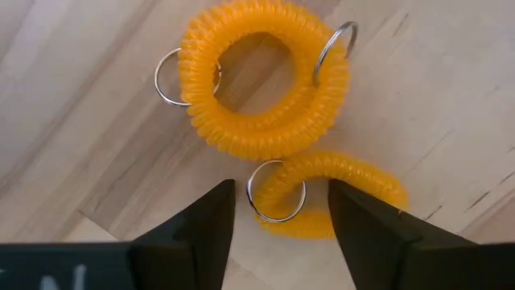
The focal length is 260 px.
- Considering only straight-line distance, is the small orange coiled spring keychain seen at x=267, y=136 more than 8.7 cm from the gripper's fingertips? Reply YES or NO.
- NO
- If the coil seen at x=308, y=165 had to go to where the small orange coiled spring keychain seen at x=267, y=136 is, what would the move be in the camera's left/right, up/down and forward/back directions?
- 1.5 cm left, 1.0 cm up and 0.7 cm back
